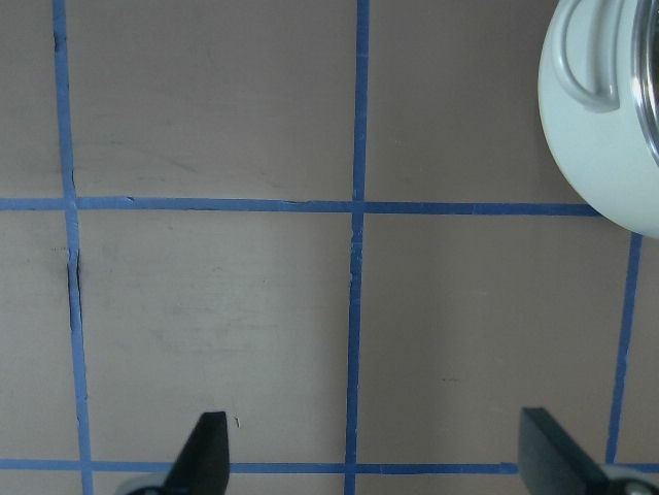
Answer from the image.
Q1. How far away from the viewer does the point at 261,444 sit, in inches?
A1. Its depth is about 17.1 in.

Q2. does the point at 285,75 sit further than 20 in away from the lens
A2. No.

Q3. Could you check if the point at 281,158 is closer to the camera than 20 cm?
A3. No.

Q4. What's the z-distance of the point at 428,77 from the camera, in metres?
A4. It's 0.388 m away.

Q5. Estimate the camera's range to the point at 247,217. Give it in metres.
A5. Close to 0.403 m.

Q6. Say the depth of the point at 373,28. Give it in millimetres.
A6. It's 381 mm away.

